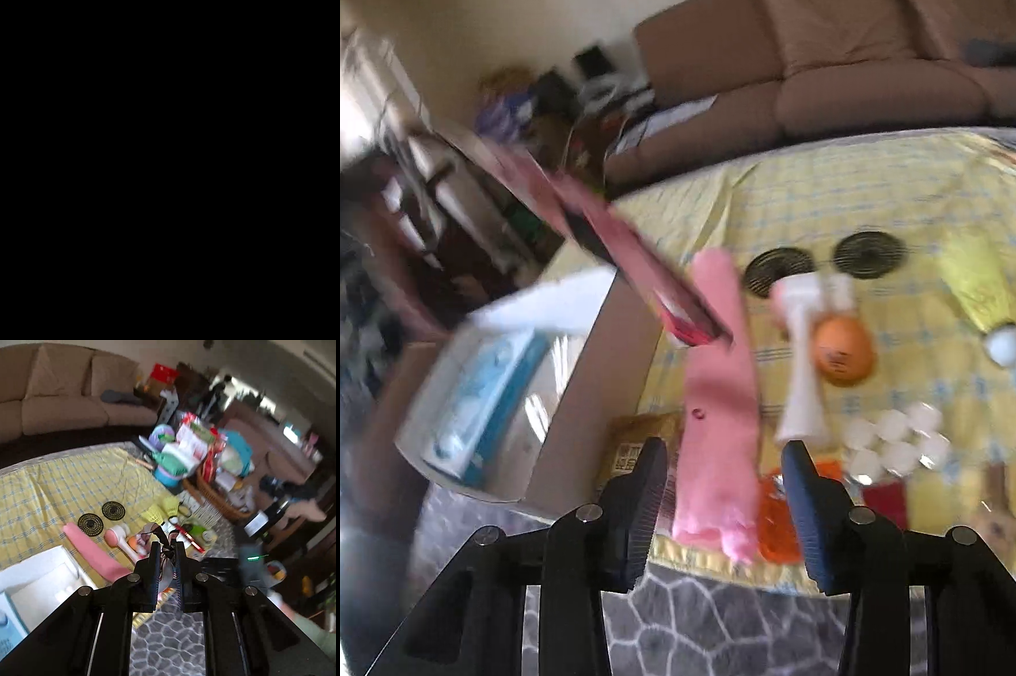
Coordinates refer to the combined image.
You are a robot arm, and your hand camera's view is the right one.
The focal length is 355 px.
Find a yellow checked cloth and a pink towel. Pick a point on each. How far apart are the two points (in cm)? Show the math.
Yellow checked cloth: pixel (874, 189), depth ≈ 34.1 cm
Pink towel: pixel (721, 408), depth ≈ 21.5 cm
Offset across the image ≈ 27.6 cm
Depth offset = 34.1 - 21.5 = 12.6 cm
Distance = sqrt(offset across the image^2 + depth offset^2) = sqrt(27.6^2 + 12.6^2) = 30.3 cm
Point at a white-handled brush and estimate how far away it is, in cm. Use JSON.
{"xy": [802, 363], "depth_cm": 21.0}
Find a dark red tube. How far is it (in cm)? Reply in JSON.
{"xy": [885, 498], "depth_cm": 15.7}
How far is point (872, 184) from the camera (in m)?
0.350
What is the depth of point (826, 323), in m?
0.211
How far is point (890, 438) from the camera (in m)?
0.178
